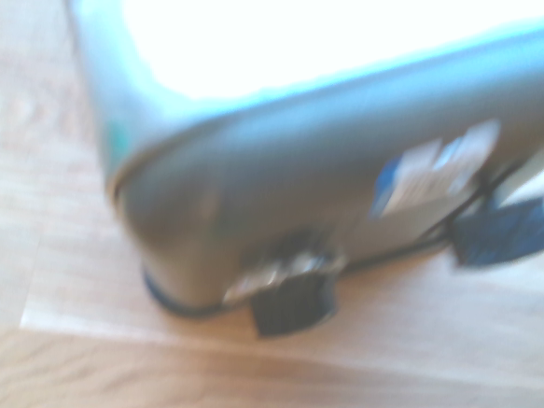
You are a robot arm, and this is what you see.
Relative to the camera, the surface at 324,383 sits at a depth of 32 cm.
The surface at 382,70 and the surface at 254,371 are 22 cm apart.
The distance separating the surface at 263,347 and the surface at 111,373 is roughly 8 cm.
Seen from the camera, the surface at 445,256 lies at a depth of 35 cm.
